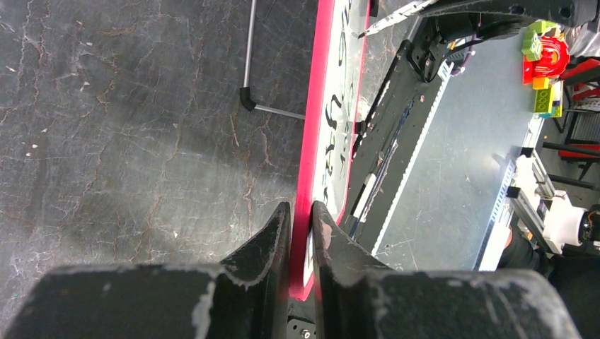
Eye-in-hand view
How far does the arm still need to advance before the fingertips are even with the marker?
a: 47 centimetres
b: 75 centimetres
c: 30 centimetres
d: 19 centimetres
d: 19 centimetres
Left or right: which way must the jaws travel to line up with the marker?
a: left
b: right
b: right
